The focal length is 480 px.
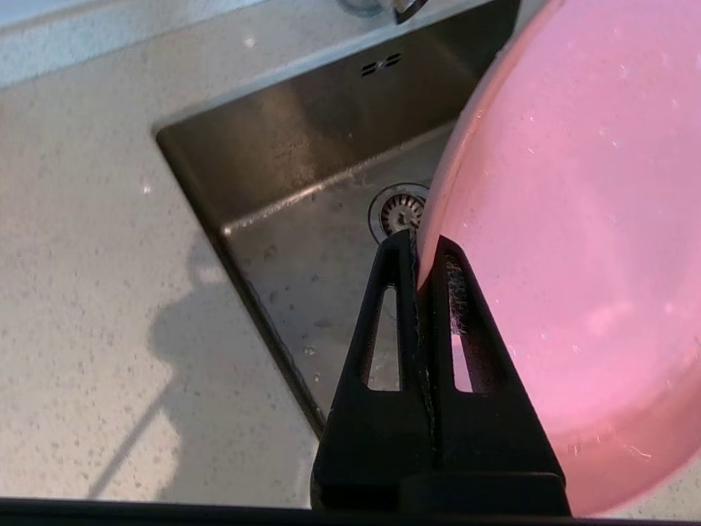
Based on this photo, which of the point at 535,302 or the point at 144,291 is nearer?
the point at 535,302

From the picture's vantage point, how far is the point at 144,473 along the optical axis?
31.7 cm

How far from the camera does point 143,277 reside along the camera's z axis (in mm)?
375

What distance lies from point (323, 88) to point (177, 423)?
1.201 ft

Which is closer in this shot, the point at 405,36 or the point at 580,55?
the point at 580,55

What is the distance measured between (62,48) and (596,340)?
0.494m

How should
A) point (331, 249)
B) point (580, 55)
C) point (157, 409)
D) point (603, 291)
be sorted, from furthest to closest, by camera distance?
1. point (331, 249)
2. point (157, 409)
3. point (603, 291)
4. point (580, 55)

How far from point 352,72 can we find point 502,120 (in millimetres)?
427

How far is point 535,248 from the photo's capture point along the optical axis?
160 mm

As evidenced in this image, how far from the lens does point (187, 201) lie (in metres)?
0.412

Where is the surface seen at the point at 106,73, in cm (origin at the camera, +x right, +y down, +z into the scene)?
(-23.2, -18.0, 46.0)

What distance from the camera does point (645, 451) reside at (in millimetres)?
186

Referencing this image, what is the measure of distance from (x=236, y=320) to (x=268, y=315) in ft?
0.754

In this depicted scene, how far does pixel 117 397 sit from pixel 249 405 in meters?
0.091

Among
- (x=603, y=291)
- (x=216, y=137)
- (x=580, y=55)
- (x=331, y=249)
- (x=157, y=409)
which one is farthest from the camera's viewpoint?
(x=331, y=249)

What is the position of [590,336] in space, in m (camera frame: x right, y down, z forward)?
(0.096, 0.029, 0.186)

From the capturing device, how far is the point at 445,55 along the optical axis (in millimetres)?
583

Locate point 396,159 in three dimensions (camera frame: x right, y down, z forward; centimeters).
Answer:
(6.8, -15.3, 70.5)

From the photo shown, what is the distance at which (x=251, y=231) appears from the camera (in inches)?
25.39

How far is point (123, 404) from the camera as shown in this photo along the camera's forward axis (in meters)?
0.335

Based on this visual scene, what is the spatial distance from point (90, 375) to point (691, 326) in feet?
1.199

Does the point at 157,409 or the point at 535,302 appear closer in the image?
the point at 535,302

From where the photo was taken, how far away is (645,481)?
0.176 m
